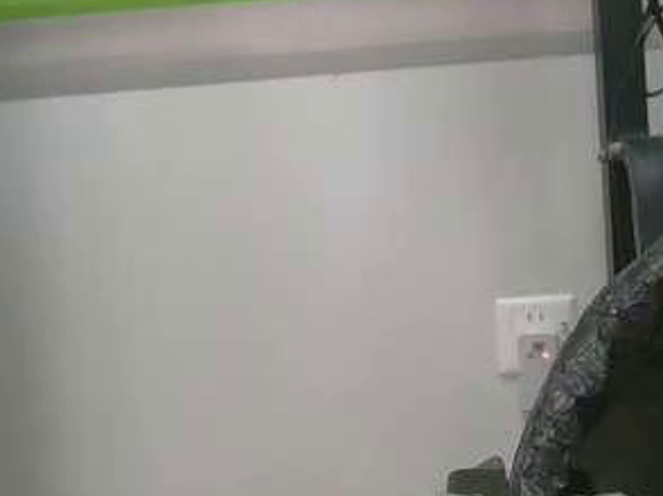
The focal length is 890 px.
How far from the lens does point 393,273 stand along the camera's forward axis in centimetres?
97.1

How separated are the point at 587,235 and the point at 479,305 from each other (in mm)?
140

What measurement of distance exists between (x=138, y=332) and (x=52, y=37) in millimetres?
333

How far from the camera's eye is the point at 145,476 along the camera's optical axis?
1.032 meters

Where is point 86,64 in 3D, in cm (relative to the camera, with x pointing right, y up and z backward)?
(-26.0, 19.7, -101.8)

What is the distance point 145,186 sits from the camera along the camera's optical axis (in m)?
1.014

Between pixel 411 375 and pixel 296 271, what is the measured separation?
0.169m

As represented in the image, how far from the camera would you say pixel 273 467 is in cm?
100.6

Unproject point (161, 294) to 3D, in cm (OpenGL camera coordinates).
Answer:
(-18.4, -5.2, -101.8)

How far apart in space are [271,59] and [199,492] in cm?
48.6

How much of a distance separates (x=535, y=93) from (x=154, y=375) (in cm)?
52.1

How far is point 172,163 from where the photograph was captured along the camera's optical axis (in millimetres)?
1008

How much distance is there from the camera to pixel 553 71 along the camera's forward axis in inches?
36.65

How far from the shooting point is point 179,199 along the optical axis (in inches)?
39.71

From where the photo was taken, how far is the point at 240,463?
39.85 inches

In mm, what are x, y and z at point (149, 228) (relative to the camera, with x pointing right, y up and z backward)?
(-195, 20, -1016)

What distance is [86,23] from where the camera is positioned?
101.5cm

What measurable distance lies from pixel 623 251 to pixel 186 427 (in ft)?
1.719
